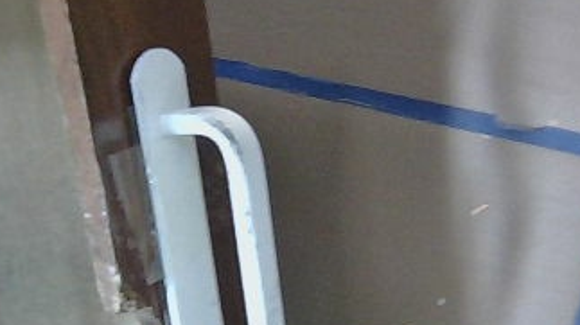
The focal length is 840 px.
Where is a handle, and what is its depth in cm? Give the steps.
Location: (169, 119)
Edge pixels: (168, 315), (278, 297)
Apparent size = √((278 - 168)² + (315 - 297)²) = 111 px
Actual size ≈ 3.9 cm
Depth = focal length · actual size / apparent size = 840 · 3.9 / 111 = 29.5 cm
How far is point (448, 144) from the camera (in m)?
0.397
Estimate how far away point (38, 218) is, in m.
0.357
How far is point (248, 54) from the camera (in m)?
0.434
